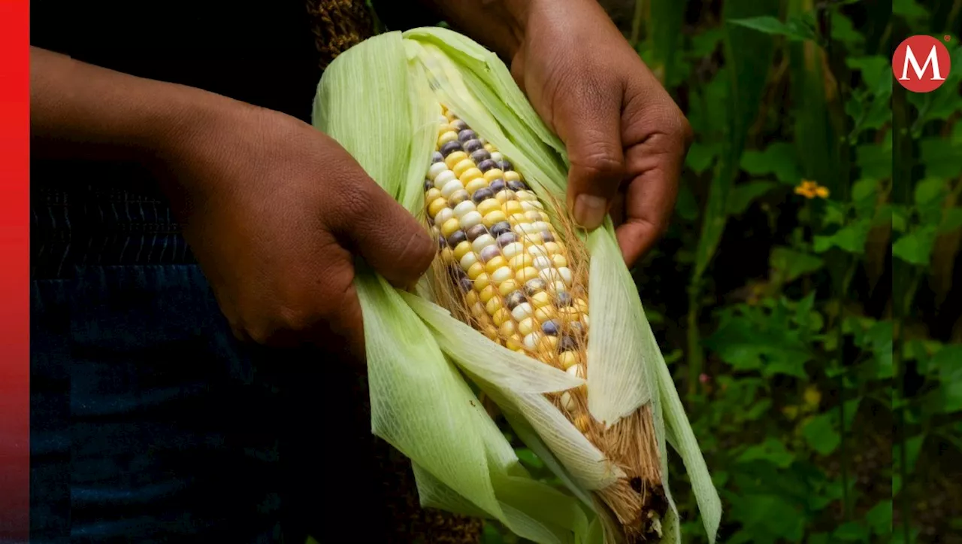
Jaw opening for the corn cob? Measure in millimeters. 54
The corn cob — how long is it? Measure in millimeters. 190
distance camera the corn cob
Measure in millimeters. 576
